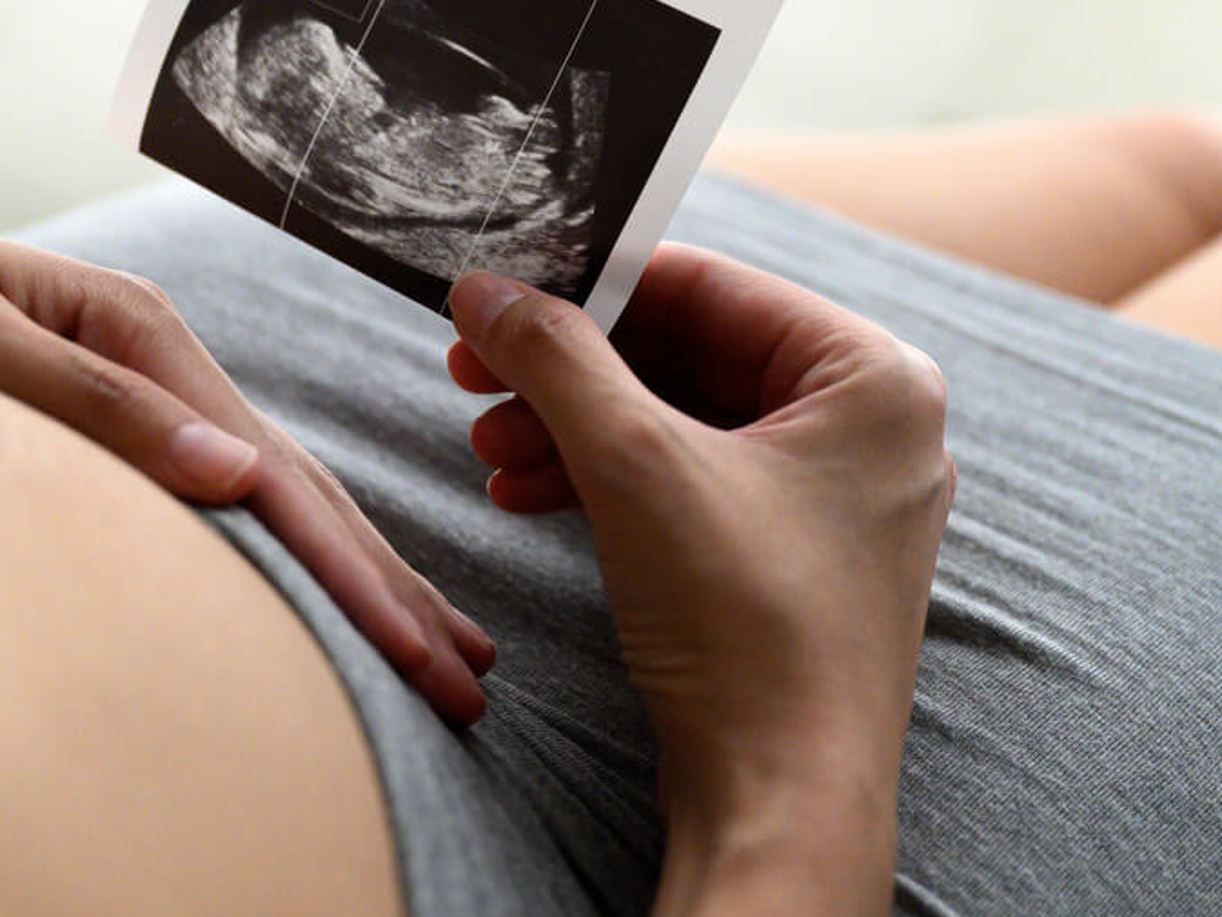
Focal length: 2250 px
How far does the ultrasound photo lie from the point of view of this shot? About 39.1 cm.
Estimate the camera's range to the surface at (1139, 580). About 40.5 cm.
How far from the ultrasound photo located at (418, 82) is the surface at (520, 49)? About 1.9 cm.
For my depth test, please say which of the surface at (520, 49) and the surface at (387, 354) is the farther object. The surface at (387, 354).
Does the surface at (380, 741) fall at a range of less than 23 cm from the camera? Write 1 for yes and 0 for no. 0
